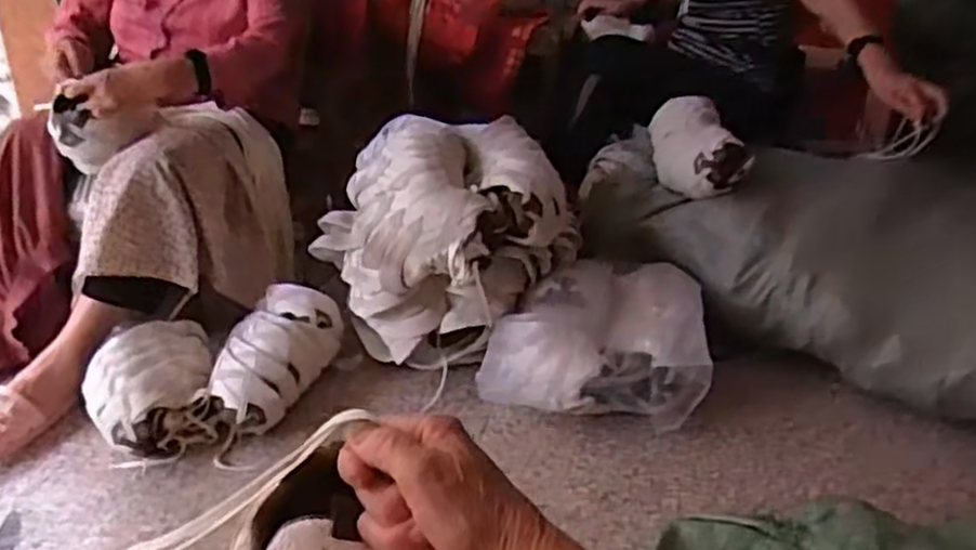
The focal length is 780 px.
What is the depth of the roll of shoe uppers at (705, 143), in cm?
156.2
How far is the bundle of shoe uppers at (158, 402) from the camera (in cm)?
124.4
